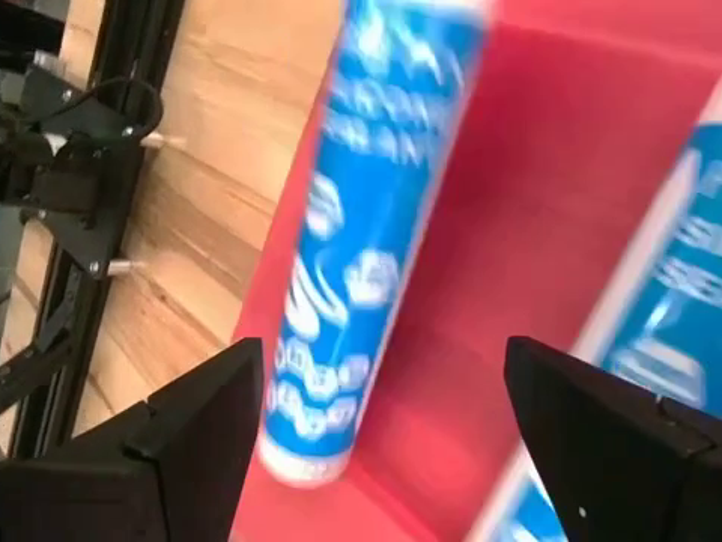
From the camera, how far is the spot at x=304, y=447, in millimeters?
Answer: 193 millimetres
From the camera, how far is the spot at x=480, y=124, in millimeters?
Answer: 211 millimetres
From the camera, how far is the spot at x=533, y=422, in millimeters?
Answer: 94 millimetres
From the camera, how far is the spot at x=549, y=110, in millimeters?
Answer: 193 millimetres
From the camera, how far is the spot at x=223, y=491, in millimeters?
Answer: 80 millimetres
